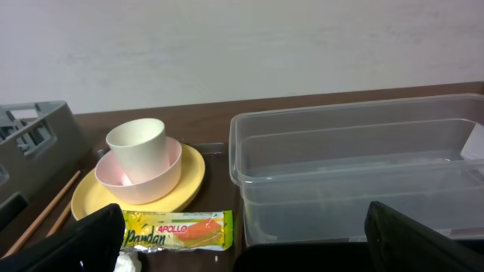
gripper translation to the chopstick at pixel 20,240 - 26.8 centimeters left, 16.9 centimeters down and 14.3 centimeters forward
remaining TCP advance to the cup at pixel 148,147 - 19.5 centimeters
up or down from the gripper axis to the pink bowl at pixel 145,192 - down
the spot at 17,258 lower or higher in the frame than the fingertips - lower
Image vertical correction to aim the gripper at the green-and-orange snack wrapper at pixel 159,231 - down
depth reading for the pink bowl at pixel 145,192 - 31.3 centimeters
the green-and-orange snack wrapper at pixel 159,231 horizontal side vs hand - left
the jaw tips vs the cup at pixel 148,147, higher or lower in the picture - lower
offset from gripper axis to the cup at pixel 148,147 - 11.3 centimeters left and 6.8 centimeters down
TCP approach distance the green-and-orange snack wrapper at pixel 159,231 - 12.8 centimeters
